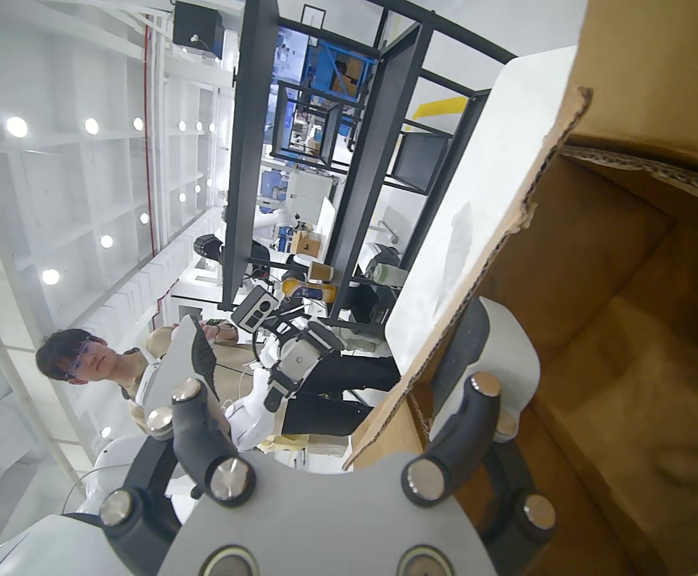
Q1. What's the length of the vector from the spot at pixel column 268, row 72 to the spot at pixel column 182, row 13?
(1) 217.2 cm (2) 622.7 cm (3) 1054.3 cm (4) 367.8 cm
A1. (4)

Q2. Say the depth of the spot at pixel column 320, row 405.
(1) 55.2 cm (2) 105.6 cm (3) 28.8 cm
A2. (2)

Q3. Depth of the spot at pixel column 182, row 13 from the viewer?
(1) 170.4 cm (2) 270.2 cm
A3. (2)

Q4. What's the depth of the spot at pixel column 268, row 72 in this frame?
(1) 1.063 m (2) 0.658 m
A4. (2)

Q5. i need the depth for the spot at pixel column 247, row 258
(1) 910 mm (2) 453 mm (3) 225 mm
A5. (1)

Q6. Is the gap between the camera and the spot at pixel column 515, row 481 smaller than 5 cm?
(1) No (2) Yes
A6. (1)

